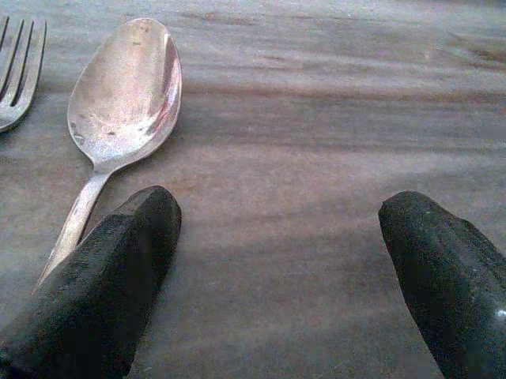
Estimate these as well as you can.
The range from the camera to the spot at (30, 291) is 8.4cm.
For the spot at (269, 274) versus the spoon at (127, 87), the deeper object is the spoon at (127, 87).
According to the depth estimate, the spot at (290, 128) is 14.0cm from the camera.
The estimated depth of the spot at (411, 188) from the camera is 12.7cm.
